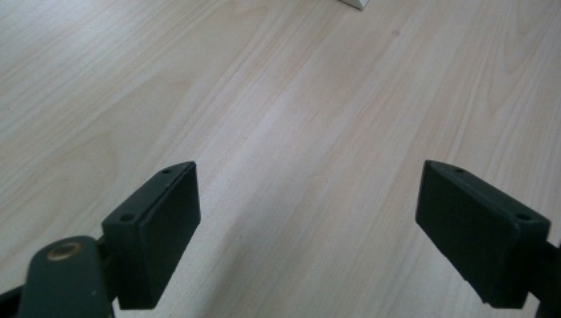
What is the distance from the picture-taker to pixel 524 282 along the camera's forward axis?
0.07m

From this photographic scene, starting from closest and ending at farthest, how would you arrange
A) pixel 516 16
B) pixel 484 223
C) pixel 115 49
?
pixel 484 223, pixel 115 49, pixel 516 16

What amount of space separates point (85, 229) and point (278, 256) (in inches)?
3.69

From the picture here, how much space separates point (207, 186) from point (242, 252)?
39 mm

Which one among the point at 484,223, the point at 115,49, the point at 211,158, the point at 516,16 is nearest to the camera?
the point at 484,223

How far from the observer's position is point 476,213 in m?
0.07

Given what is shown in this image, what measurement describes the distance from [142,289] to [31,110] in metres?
0.15

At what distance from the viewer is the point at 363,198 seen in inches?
6.11

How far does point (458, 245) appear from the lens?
80 millimetres

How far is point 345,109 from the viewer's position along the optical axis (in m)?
0.17

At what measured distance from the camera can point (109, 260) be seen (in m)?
0.06

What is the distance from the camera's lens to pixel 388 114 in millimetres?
177

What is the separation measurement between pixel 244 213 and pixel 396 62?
14.1 cm

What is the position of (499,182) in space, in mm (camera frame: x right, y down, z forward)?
(128, 13, 166)

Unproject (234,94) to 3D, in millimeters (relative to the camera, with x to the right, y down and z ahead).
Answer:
(-27, -39, 172)

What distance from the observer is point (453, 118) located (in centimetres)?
18.0

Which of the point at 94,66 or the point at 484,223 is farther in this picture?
the point at 94,66

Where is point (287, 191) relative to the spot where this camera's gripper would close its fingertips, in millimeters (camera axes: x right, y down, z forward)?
(-6, 10, 39)

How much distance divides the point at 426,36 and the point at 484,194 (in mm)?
171

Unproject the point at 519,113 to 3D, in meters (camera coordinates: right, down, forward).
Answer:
(0.156, -0.030, 0.186)

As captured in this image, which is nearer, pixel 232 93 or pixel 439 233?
pixel 439 233

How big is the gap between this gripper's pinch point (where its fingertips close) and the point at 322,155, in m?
0.05

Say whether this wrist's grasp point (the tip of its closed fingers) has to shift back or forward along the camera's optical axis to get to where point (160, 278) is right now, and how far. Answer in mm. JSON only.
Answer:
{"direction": "back", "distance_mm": 41}

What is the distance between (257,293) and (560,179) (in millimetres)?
188

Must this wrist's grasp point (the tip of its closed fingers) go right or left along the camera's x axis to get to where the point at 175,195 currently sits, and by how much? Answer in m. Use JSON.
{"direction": "left", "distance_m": 0.039}

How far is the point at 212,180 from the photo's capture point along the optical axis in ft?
0.50

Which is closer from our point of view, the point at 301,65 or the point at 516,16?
the point at 301,65
